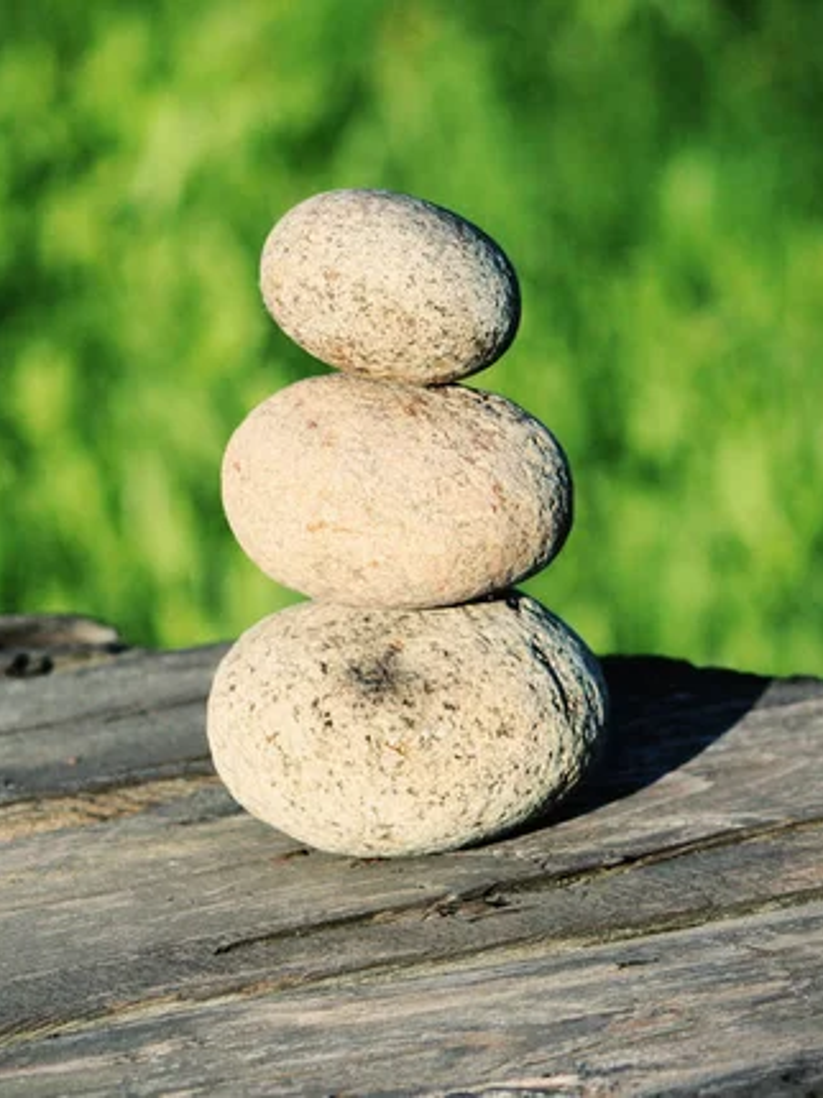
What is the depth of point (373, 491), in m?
2.176
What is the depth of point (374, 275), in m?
2.146
